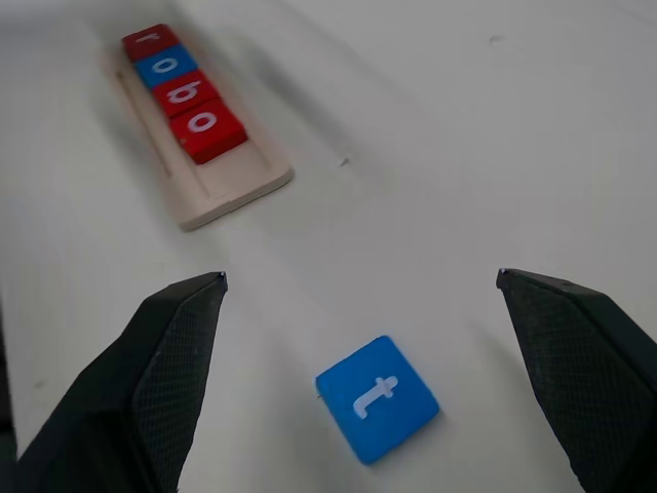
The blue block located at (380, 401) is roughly 3.1 centimetres across.
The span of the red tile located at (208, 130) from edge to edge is 3.2 centimetres.
